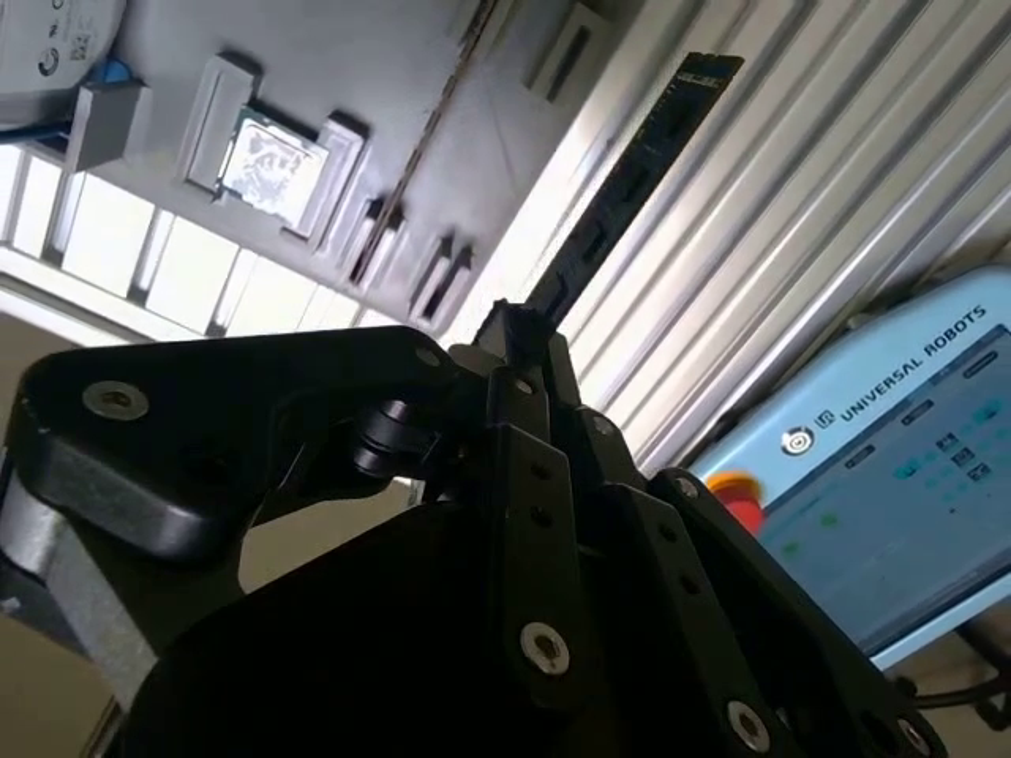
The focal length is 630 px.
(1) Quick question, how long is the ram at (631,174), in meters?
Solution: 0.07
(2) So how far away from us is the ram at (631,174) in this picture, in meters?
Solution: 0.15
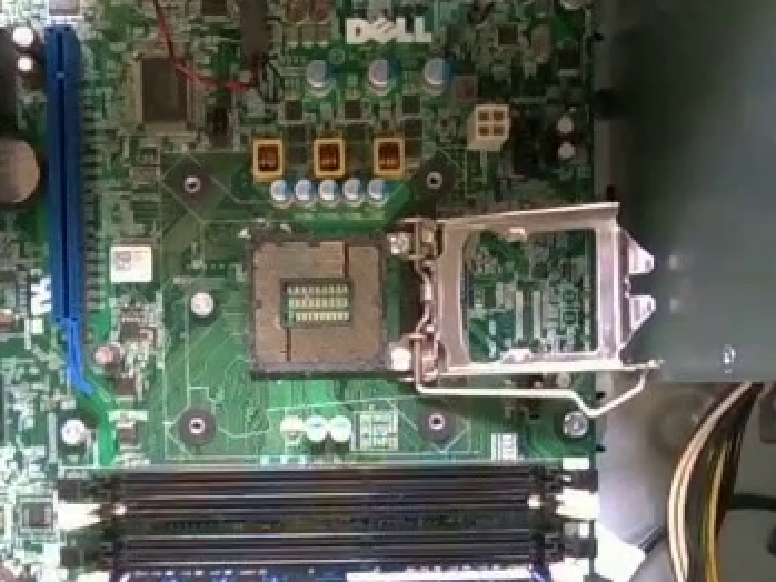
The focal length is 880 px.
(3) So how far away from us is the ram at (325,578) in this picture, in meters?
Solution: 0.26
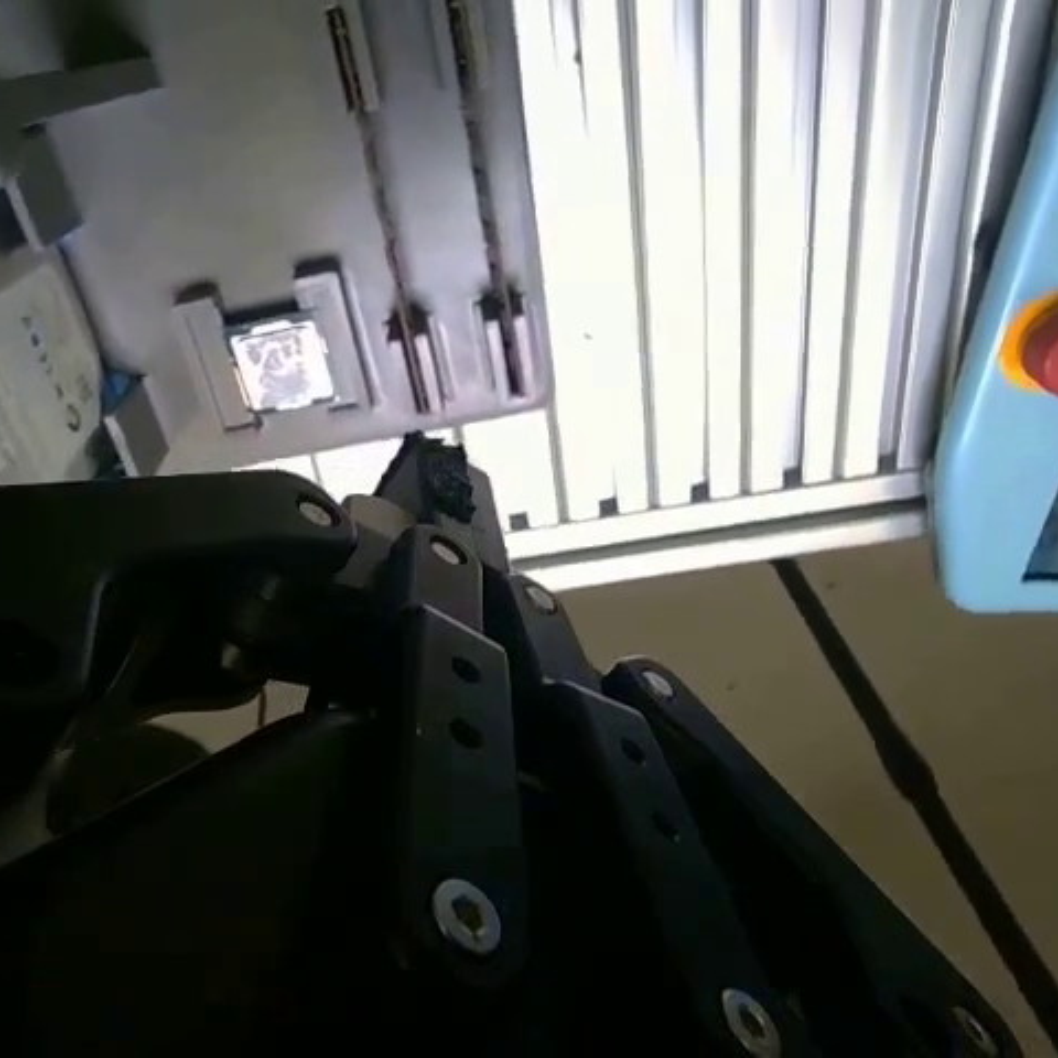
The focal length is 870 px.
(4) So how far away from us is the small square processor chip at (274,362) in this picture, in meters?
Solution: 0.33
